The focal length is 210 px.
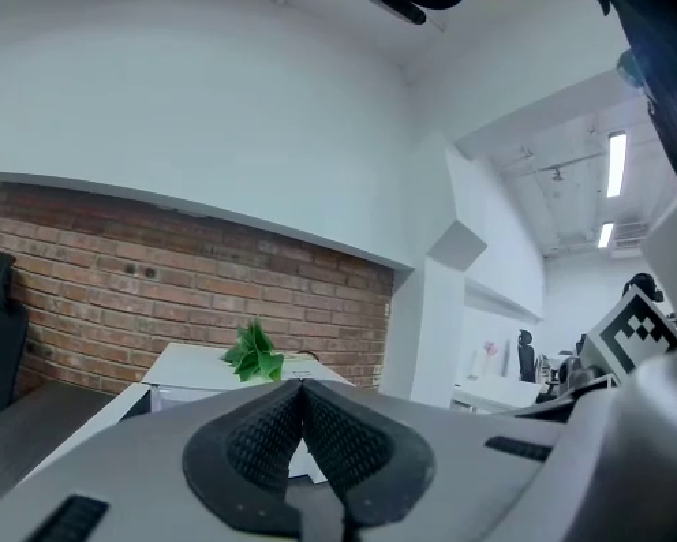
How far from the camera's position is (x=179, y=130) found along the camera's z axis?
46.3 cm

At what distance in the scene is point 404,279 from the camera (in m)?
1.03

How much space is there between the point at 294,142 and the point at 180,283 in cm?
64.5

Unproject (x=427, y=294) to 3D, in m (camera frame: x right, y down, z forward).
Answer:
(0.414, 0.103, 0.932)

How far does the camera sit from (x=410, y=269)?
3.269 ft

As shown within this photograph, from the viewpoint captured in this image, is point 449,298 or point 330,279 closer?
point 330,279

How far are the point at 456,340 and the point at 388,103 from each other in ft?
4.77

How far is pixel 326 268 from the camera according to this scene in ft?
2.84

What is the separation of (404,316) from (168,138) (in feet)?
3.84

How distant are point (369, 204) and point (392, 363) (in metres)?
0.75

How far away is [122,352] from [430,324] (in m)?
1.22

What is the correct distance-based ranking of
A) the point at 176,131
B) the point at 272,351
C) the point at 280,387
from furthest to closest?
the point at 176,131 > the point at 272,351 > the point at 280,387

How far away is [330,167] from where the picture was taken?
772mm

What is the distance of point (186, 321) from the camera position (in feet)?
1.76

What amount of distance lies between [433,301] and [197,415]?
3.384 ft

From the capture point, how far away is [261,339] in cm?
39.3

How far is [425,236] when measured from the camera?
0.97m

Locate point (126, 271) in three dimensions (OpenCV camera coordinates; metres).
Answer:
(-0.658, -0.009, 0.441)

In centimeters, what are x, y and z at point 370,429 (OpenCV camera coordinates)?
(1.3, 5.6, 6.3)

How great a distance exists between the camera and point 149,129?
16.01 inches

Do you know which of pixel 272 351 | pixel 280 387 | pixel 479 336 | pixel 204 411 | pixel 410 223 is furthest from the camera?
pixel 479 336

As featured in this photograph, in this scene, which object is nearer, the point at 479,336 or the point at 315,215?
the point at 315,215

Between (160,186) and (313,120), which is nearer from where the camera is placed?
(160,186)
